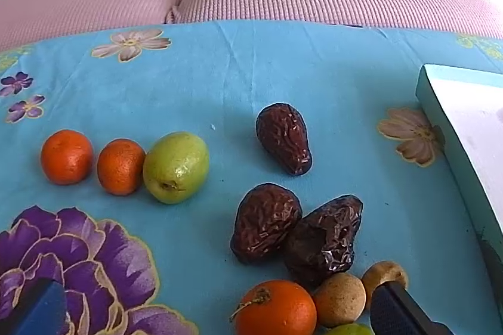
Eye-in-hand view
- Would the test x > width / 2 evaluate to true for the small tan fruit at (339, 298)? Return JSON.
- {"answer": "yes"}
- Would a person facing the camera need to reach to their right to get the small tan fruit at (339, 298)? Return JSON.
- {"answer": "no"}
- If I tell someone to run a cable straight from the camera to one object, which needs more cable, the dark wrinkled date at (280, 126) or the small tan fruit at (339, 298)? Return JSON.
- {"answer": "the dark wrinkled date"}
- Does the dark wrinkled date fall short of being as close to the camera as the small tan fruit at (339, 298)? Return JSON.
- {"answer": "yes"}
